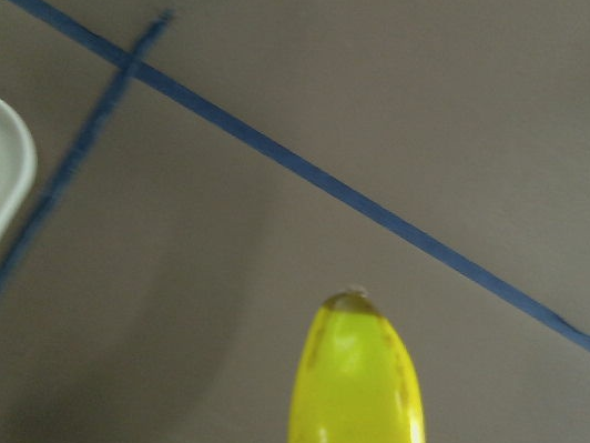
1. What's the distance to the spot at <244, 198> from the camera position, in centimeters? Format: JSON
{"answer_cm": 29.3}
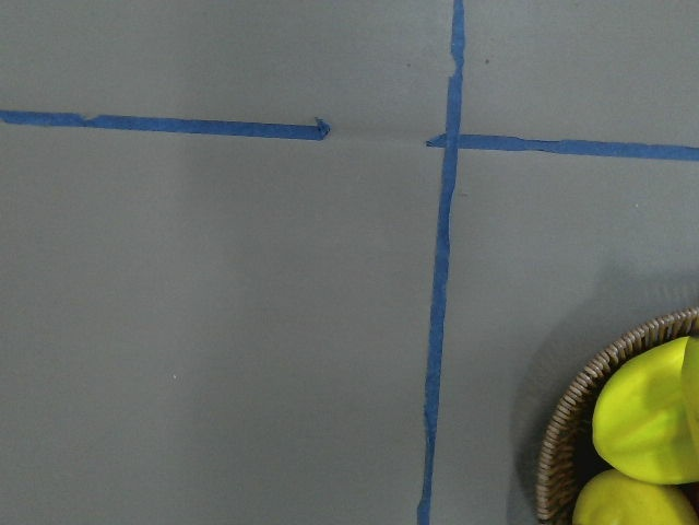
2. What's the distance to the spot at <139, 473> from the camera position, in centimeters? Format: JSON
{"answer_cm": 36.0}
